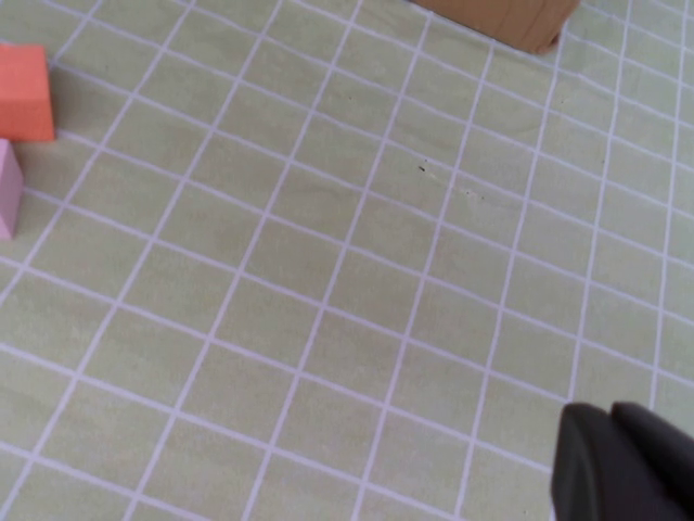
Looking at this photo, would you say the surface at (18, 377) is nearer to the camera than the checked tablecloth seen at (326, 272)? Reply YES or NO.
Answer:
YES
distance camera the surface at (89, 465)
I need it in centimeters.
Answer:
Depth: 31 centimeters.
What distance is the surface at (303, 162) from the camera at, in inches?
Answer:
16 inches.
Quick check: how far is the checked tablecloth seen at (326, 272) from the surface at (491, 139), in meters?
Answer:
They're about 0.16 meters apart.
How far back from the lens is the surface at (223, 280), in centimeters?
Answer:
Its depth is about 36 centimeters.
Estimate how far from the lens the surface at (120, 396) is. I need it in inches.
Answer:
I'd estimate 13 inches.
